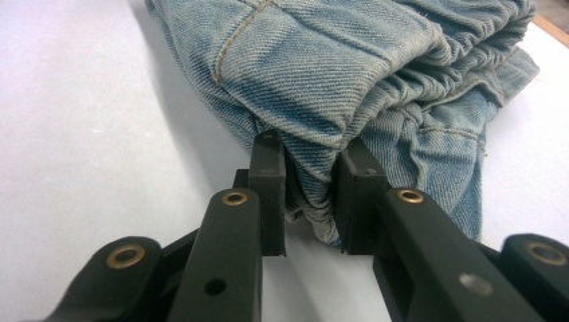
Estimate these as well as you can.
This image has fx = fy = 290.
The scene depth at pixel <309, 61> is 3.2 inches.
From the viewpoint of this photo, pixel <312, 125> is 3.3 inches away.
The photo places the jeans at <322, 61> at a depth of 3.2 inches.
